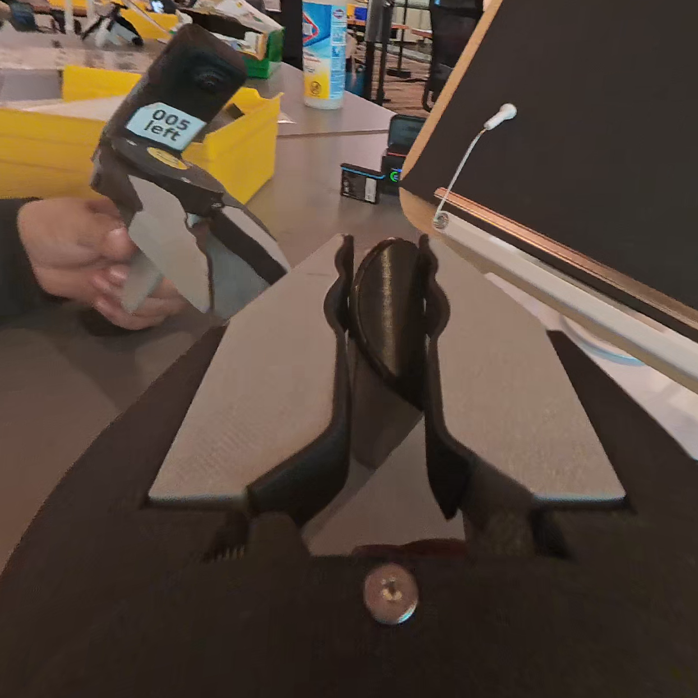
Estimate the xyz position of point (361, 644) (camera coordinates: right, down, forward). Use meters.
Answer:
(0.002, 0.029, 0.051)

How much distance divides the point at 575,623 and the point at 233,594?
0.037 meters

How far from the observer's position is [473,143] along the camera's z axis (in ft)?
0.918

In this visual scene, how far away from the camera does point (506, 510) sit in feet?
0.221

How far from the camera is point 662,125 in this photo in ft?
0.728

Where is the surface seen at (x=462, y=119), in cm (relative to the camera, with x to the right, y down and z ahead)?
(8.7, -17.3, 30.9)

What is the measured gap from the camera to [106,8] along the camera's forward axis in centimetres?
125.0

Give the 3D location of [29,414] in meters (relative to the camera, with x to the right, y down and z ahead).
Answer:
(-0.177, 0.032, 0.282)

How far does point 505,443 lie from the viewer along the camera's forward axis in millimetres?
72

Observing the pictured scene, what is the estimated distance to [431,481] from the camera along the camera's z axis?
3.33 inches

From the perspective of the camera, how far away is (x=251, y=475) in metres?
0.071

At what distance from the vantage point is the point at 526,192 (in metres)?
0.272

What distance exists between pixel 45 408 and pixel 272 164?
0.394m

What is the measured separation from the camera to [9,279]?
0.310m
